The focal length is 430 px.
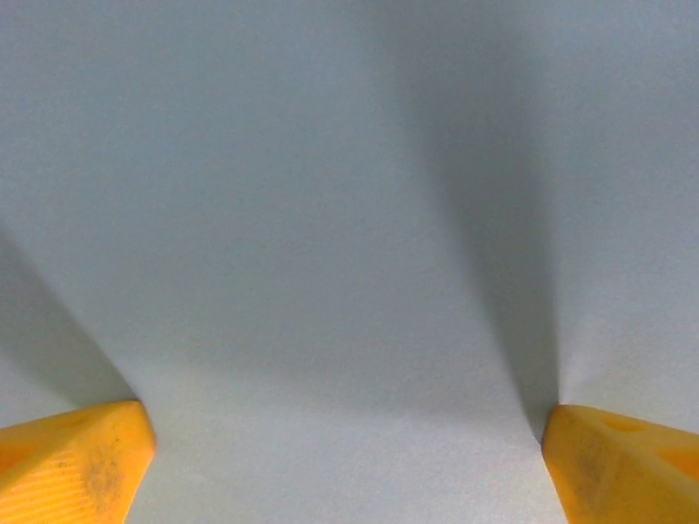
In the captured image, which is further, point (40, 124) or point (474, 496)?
point (474, 496)

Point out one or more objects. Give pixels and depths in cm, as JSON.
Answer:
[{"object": "pale blue paper", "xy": [328, 218], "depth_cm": 7.6}]

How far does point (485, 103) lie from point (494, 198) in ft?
0.052

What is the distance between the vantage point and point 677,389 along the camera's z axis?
0.087m

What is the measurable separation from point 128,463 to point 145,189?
55mm

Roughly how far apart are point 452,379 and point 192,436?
0.185 feet

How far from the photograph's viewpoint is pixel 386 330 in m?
0.083

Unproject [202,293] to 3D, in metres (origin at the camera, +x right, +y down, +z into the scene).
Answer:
(-0.026, 0.005, 0.081)

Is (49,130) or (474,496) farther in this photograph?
(474,496)

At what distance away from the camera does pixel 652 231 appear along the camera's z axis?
0.251 ft

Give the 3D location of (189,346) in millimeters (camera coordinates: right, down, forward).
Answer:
(-30, 16, 84)

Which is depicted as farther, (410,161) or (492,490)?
(492,490)

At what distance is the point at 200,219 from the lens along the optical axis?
2.99 inches

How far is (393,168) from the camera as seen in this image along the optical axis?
73 millimetres

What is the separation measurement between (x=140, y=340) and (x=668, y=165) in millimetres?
101

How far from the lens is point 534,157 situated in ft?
0.237

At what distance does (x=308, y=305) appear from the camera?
0.081m

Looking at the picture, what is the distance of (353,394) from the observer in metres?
0.088
